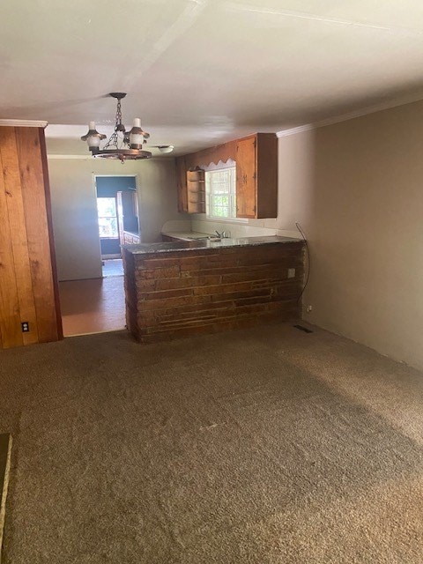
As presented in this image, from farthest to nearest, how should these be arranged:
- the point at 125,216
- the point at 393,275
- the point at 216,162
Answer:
the point at 125,216 → the point at 216,162 → the point at 393,275

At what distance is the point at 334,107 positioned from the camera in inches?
142

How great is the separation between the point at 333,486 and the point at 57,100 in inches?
127

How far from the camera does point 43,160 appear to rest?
4.00 meters

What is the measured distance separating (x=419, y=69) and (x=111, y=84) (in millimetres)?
1970

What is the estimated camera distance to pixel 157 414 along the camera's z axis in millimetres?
2842

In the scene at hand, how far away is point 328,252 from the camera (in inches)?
176

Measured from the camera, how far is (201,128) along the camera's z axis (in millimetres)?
4684

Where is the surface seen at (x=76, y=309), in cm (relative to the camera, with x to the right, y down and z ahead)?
(-185, 38, 563)

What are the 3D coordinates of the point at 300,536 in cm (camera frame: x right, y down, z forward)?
(38, 110, 178)

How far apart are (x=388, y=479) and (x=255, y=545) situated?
33.0 inches

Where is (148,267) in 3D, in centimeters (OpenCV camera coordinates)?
(-65, -15, 421)

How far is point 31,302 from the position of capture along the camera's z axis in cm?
420

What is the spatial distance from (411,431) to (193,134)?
408cm

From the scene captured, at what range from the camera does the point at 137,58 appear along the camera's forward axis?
7.40 ft

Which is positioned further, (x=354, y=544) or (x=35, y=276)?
(x=35, y=276)

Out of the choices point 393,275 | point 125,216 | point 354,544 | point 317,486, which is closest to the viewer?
point 354,544

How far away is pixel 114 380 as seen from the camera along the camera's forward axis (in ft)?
11.2

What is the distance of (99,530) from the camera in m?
1.83

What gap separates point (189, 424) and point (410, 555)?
4.65 feet

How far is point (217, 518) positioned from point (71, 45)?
2380mm

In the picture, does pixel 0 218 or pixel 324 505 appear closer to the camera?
pixel 324 505
